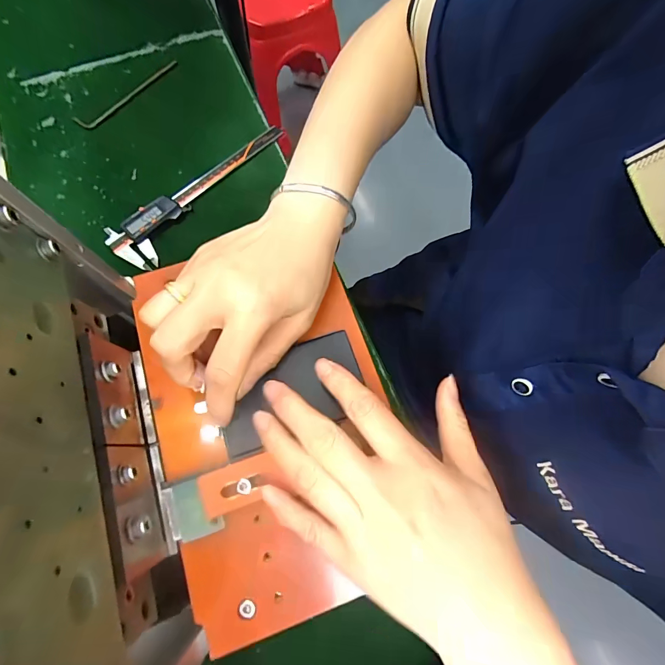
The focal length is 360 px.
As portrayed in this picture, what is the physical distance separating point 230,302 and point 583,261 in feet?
0.588

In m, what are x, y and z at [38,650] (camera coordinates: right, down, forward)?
(-0.085, 0.092, 0.103)

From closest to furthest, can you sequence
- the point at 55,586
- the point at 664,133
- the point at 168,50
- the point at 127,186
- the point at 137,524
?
the point at 55,586, the point at 664,133, the point at 137,524, the point at 127,186, the point at 168,50

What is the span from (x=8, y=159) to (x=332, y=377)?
1.589 ft

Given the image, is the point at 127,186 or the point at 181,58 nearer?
the point at 127,186

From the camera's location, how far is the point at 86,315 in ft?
0.682

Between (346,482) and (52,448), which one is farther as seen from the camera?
(346,482)

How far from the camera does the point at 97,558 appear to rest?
0.138m

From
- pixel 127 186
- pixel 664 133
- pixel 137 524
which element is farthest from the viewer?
pixel 127 186

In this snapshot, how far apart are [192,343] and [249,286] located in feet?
0.133

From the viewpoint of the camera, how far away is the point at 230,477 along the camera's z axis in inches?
7.82

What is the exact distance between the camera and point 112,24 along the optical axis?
20.34 inches

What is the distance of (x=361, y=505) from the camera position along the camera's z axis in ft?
0.536

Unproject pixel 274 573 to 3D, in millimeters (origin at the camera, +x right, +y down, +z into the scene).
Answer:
(-32, 133, 197)

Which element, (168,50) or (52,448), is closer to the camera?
(52,448)

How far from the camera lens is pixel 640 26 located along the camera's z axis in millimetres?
158

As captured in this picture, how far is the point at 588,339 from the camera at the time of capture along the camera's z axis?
7.19 inches

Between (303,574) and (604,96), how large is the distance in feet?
0.937

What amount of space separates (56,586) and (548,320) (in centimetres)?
24.4

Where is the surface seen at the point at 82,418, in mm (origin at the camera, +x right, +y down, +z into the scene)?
(-110, 38, 156)

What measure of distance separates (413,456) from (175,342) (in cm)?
12.9

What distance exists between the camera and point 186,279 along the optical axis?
0.192 m

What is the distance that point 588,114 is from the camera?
6.82 inches
